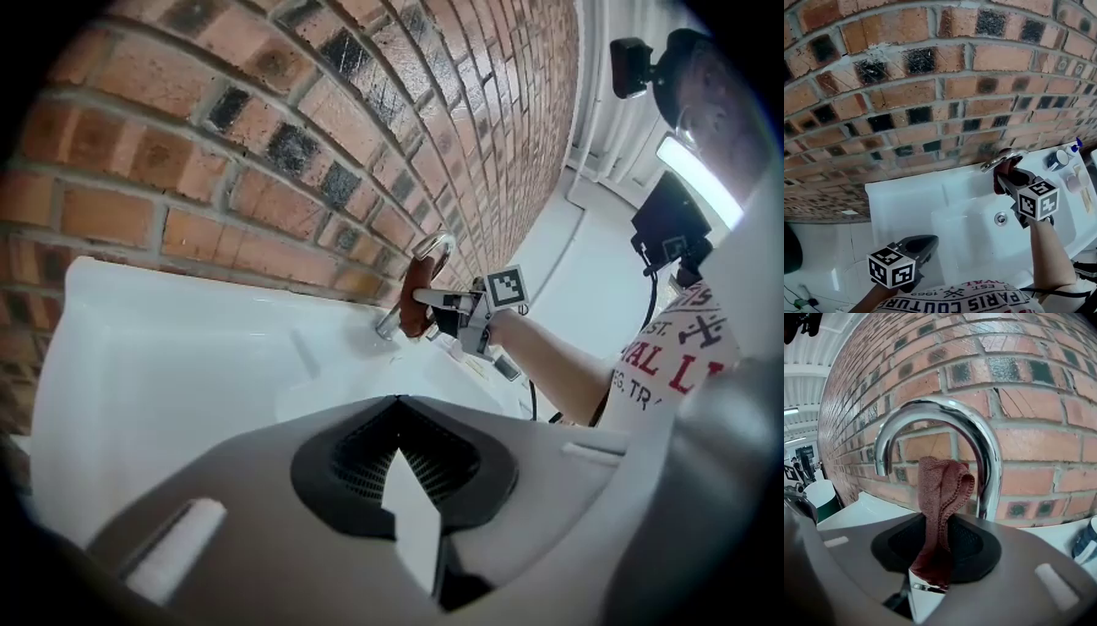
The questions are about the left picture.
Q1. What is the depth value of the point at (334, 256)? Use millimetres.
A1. Approximately 280 millimetres.

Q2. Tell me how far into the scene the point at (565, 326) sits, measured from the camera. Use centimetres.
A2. 129.7 centimetres, roughly.

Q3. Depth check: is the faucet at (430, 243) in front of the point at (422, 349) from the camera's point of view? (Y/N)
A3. Y

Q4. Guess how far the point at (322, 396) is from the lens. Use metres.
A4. It's about 0.228 metres away.

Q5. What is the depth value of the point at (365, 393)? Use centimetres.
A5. 28.9 centimetres.

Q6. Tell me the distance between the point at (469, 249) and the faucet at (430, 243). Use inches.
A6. They're about 18.1 inches apart.

